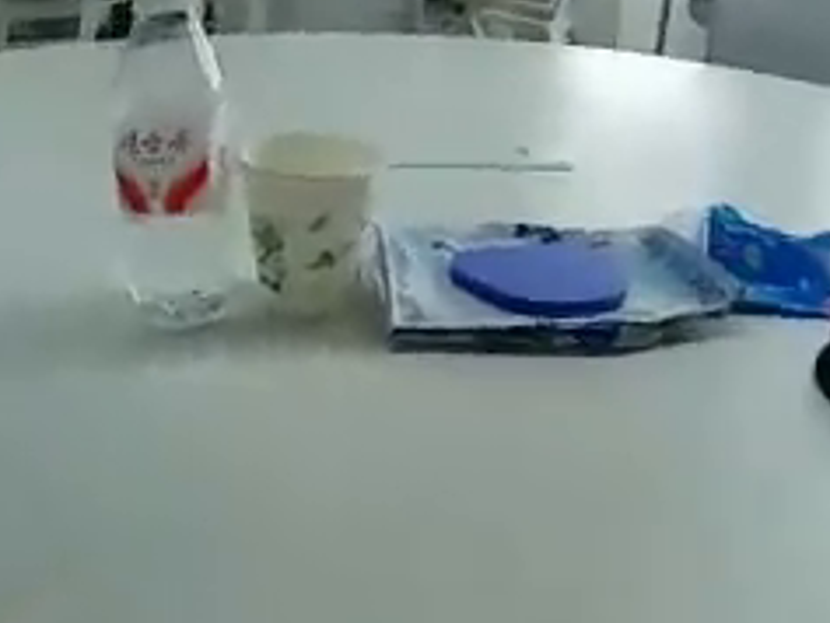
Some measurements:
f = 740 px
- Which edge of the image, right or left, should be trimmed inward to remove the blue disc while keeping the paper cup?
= right
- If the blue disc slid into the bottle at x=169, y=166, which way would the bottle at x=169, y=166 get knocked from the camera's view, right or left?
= left
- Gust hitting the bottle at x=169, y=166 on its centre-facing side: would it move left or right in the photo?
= left
